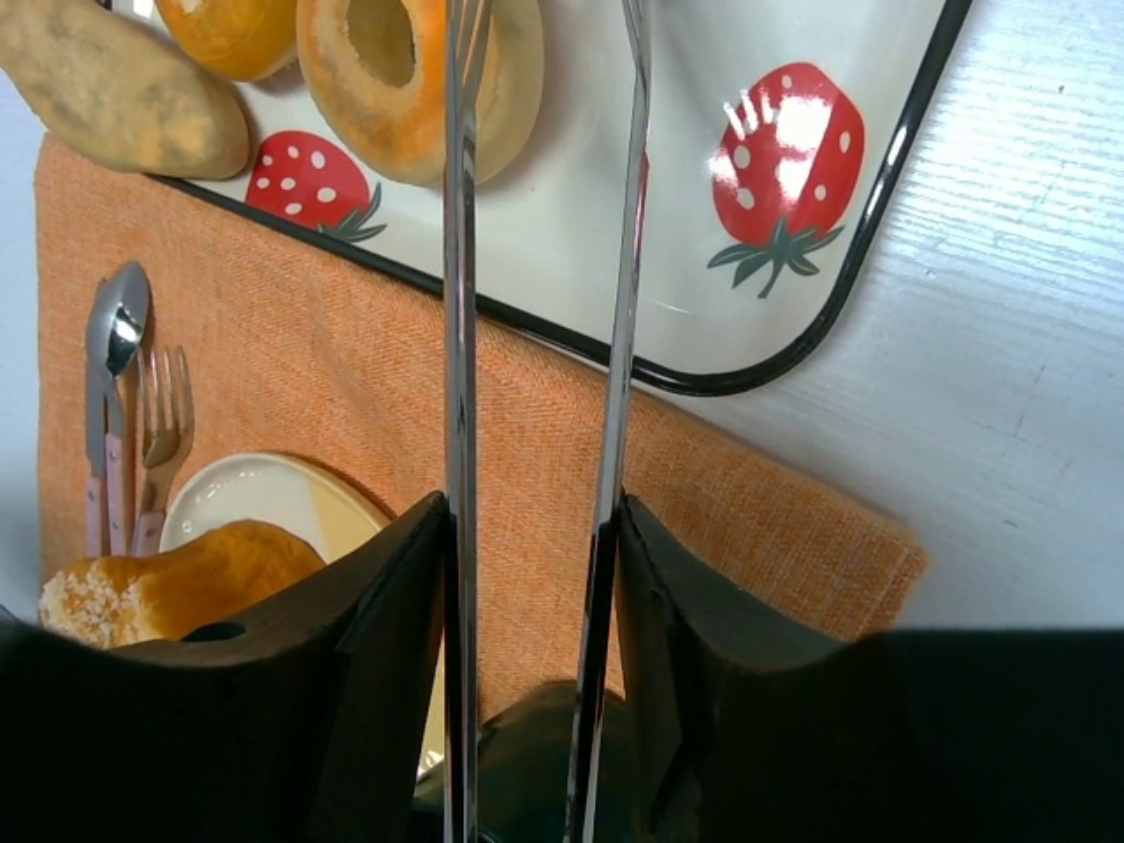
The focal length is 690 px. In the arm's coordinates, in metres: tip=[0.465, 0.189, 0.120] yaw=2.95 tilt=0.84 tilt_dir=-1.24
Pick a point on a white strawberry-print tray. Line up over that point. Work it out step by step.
White strawberry-print tray: at (791, 104)
Where the gripper would land: (661, 446)
Error right in the picture ≈ 0.029 m
Error up in the picture ≈ 0.100 m
Picture right, in the arm's axes = (cos(yaw), sin(yaw)) = (cos(2.95), sin(2.95)) = (-0.982, 0.190)
Picture up, in the arm's axes = (-sin(yaw), cos(yaw)) = (-0.190, -0.982)
Move = error right × picture right + error up × picture up = 0.029 × (-0.982, 0.190) + 0.100 × (-0.190, -0.982) = (-0.047, -0.093) m
Goal = tip + move = (0.465, 0.189) + (-0.047, -0.093) = (0.418, 0.096) m
Distance to move = √((-0.047)² + (-0.093)²) = 0.104 m
Lined up already (within 0.02 m)? 0.104 ≥ 0.02, so no
